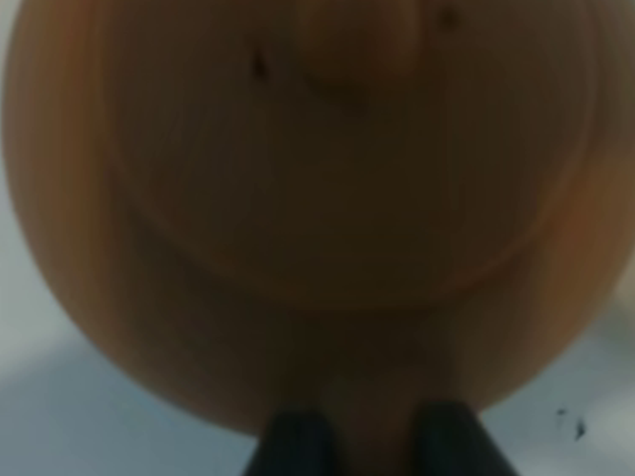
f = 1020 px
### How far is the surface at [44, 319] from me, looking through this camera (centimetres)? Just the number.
18.5

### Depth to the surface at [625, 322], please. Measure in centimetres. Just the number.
24.0

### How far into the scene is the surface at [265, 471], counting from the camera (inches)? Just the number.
3.9

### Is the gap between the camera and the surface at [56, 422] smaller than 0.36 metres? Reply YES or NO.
YES

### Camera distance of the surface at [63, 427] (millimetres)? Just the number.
186

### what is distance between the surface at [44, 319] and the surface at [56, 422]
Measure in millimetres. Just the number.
19

